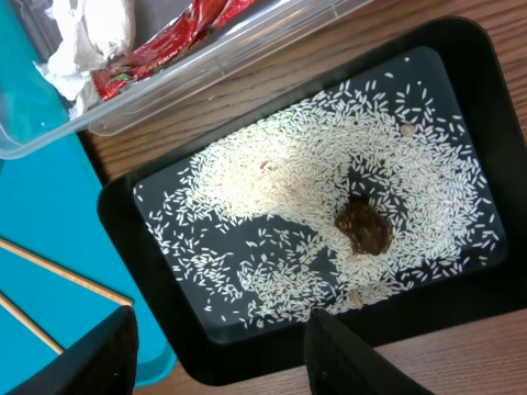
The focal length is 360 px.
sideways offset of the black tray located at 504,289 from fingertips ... right 7.9 in
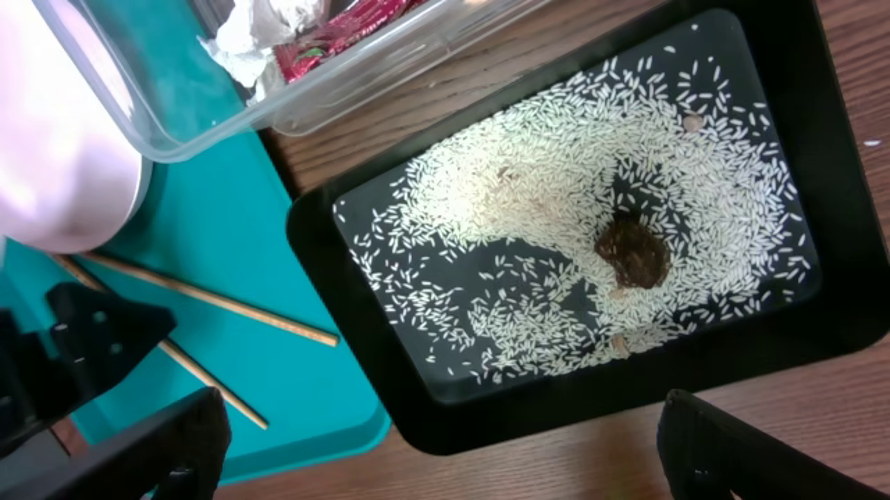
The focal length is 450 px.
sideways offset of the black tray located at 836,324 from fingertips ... right 8.4 in
